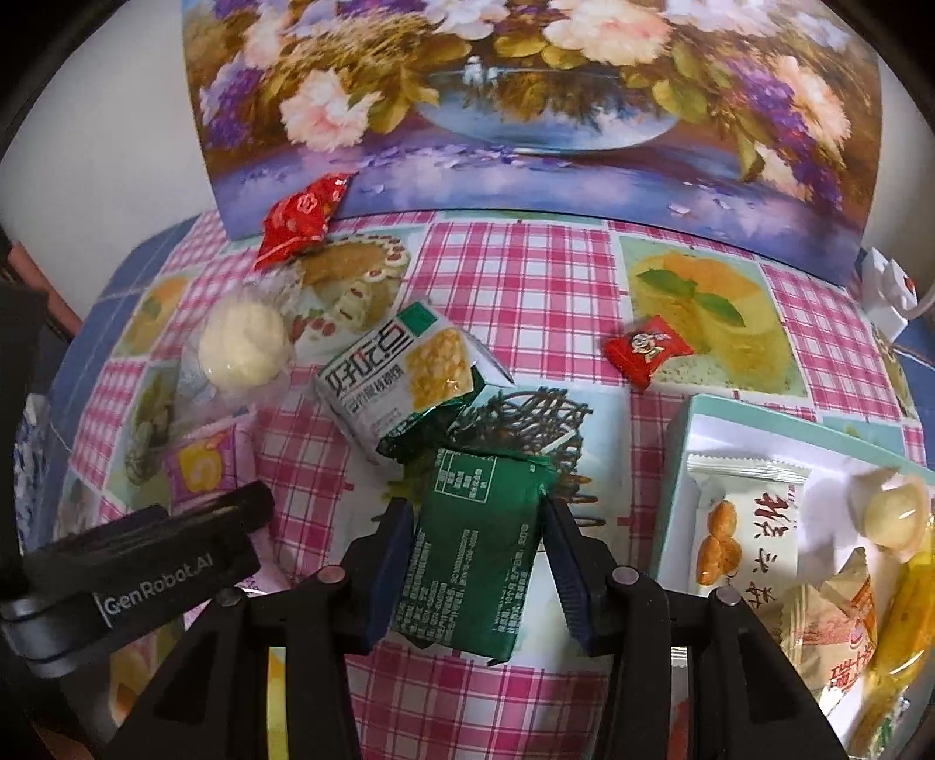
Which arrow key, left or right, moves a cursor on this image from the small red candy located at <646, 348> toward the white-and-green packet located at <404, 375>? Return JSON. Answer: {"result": "left"}
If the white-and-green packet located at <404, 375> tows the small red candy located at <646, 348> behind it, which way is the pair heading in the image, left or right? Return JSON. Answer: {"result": "left"}
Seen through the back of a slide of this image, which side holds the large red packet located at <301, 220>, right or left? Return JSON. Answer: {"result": "right"}
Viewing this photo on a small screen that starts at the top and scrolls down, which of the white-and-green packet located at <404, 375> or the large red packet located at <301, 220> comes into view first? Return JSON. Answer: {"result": "the large red packet"}
